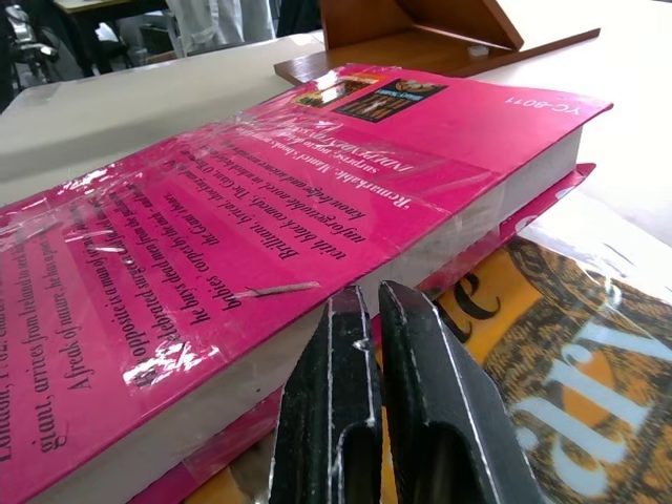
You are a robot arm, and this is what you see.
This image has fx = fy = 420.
the spot at pixel x=79, y=249 depth: 15.2 cm
the spot at pixel x=252, y=437 depth from viewpoint: 10.8 cm
depth at the spot at pixel x=84, y=373: 10.1 cm
farthest of the spot at pixel x=163, y=321 and the spot at pixel x=452, y=92: the spot at pixel x=452, y=92
the spot at pixel x=571, y=488 depth estimate: 9.1 cm
